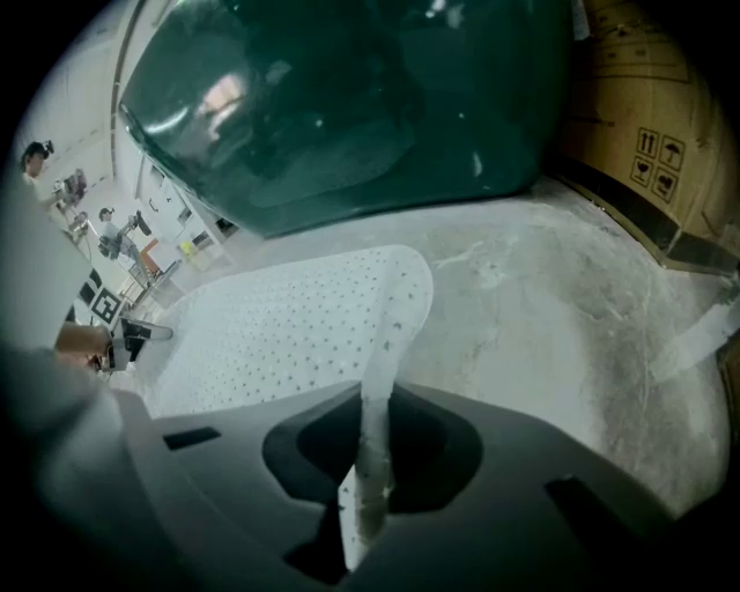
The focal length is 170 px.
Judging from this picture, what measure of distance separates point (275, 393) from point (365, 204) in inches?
12.59

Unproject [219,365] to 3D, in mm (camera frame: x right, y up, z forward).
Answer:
(-199, -91, 168)

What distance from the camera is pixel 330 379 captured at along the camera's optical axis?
12.9 centimetres

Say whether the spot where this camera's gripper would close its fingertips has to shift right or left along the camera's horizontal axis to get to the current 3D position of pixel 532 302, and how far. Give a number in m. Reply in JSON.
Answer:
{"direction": "right", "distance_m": 0.149}

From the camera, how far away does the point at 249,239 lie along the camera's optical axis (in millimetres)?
512

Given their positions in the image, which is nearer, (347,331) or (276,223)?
(347,331)

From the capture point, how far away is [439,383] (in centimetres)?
11.1

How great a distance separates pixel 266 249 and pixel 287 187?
168 millimetres

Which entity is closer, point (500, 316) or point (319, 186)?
point (500, 316)

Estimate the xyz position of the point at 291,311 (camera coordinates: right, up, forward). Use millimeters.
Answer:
(-100, -20, 196)

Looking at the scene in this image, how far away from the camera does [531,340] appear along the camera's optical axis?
10.8 cm

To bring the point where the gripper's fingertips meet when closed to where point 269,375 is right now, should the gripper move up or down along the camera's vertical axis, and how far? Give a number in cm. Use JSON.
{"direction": "down", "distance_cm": 2.5}

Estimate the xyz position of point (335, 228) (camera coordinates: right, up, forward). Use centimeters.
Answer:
(-8.0, 13.3, 33.4)

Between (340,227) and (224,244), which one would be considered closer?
(340,227)

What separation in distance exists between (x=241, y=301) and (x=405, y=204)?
33.3cm

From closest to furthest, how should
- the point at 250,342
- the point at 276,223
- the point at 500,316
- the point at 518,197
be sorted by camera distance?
the point at 500,316, the point at 250,342, the point at 518,197, the point at 276,223

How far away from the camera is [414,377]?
0.387 feet

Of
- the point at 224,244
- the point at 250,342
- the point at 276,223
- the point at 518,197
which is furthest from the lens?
the point at 224,244

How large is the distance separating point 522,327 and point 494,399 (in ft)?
0.210

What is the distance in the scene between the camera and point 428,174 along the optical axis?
0.788 ft

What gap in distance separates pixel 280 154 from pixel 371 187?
0.171 m

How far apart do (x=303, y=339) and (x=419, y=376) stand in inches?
4.50

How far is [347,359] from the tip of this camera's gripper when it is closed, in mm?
32

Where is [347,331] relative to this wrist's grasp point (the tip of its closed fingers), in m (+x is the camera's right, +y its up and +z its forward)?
(-0.018, 0.021, 0.043)

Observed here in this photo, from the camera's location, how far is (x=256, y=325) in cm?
19.8

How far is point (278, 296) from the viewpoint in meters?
0.225

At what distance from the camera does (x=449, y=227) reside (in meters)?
0.236
